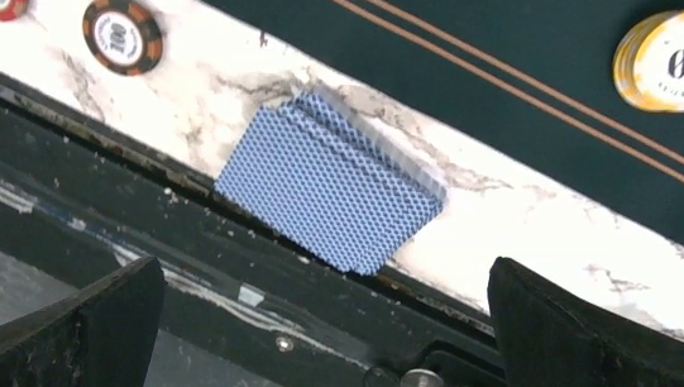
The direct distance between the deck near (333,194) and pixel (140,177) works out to five inches.
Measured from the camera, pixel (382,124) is eleven inches away.
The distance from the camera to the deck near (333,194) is eleven inches.
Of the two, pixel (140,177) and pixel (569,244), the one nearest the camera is pixel (569,244).
